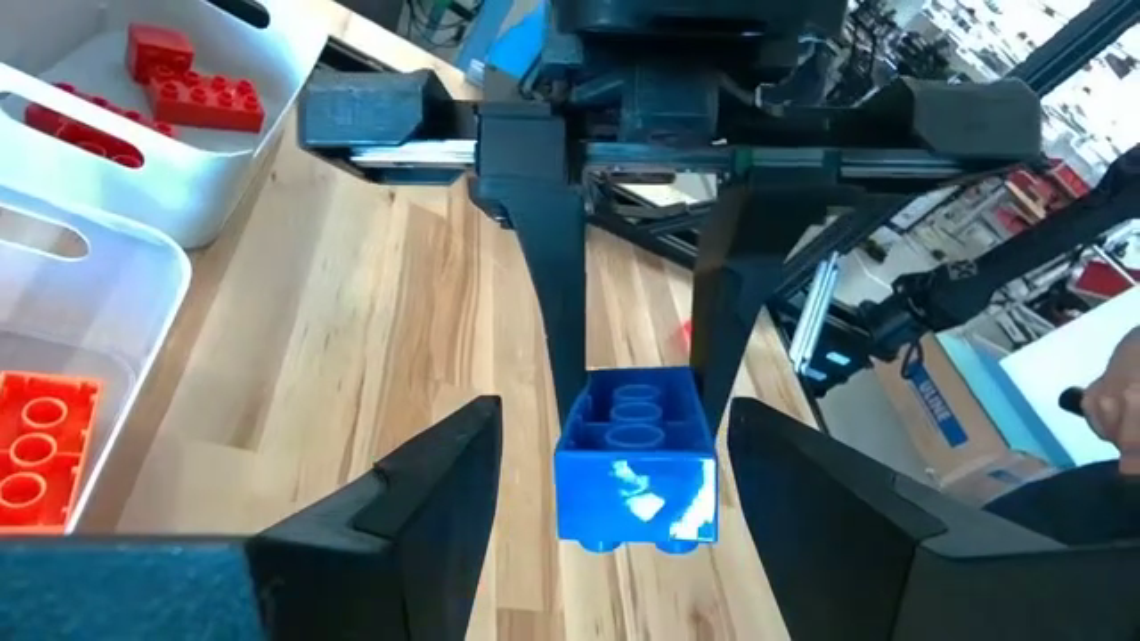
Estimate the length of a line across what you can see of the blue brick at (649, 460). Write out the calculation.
Physical size ≈ 3.3 cm
Endpoints: (554, 460), (715, 460)
Size in the image = 715 − 554 = 161 px
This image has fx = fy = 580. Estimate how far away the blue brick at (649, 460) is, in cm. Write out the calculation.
Depth = focal length × physical size ÷ size in the image = 580 × 3.3 ÷ 161 = 11.9 cm
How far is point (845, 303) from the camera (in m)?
0.879
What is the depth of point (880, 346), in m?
0.872
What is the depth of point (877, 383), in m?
2.863
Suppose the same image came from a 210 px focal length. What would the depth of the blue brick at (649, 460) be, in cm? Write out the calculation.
Depth = focal length × physical size ÷ size in the image = 210 × 3.3 ÷ 161 = 4.3 cm
